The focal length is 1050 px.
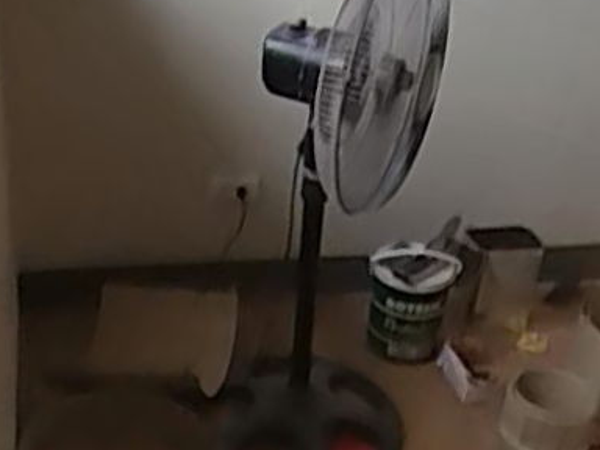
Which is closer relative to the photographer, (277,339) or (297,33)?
(297,33)

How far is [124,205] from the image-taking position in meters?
2.318

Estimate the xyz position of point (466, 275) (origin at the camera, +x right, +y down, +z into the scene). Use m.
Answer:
(0.369, 0.112, 2.336)

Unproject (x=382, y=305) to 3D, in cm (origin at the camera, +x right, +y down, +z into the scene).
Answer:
(17.2, 16.9, 220.3)

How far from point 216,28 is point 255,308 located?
2.076 ft

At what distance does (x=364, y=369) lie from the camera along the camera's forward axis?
220.8 centimetres

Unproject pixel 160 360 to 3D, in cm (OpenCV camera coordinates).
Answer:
(-26.4, 25.5, 197.3)

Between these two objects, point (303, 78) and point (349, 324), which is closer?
point (303, 78)

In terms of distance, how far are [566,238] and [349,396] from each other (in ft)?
2.057

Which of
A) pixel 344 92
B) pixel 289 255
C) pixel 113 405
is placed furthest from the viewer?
pixel 289 255

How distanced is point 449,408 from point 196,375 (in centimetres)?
51.7

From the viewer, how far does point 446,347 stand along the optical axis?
2.181m

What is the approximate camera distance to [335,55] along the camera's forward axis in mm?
1555

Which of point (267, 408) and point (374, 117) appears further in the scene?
point (267, 408)

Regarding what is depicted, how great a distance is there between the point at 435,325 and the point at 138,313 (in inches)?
24.01

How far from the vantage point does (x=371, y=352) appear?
7.457ft

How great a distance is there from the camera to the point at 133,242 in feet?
7.739

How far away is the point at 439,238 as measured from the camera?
7.436 ft

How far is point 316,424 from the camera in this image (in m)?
1.974

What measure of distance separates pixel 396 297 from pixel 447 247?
17.2 centimetres

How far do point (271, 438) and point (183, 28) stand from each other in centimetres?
78.7

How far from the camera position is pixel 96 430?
1.892 meters

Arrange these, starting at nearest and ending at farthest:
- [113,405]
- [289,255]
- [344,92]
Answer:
[344,92] → [113,405] → [289,255]
